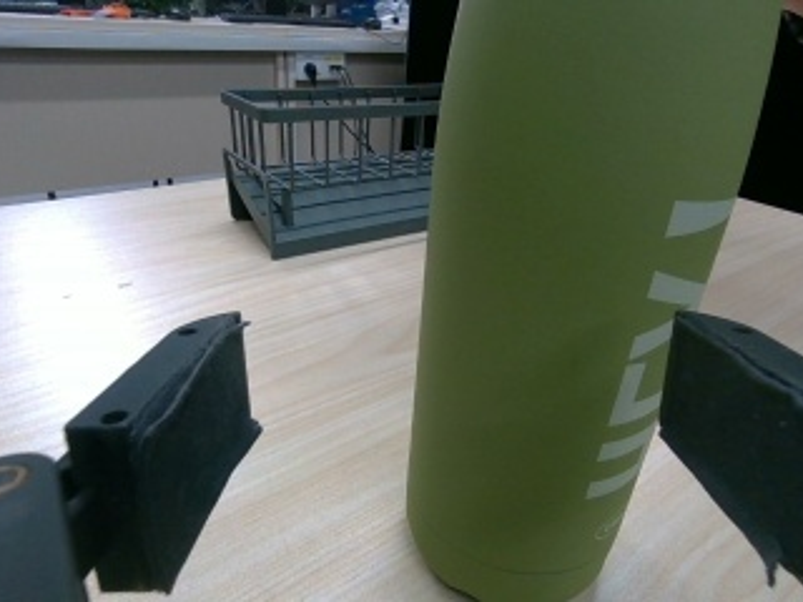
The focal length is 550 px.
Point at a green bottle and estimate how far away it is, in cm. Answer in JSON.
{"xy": [600, 104], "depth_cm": 9.6}
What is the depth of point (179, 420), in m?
0.074
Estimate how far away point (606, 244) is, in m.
0.105
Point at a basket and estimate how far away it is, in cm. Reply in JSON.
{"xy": [357, 191], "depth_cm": 45.6}
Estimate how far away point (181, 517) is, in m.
0.075
